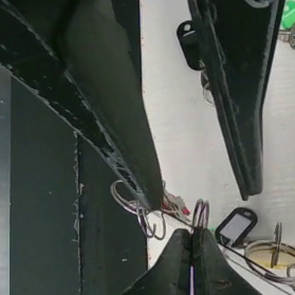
Q1. how far away is point x=107, y=114 from the camera in this shot
A1. 14 centimeters

Q2. how far away is point x=251, y=16 from the camera in this shot
A2. 10 centimeters

Q3. how far away is point x=261, y=24 from the camera in this shot
A3. 11 centimeters

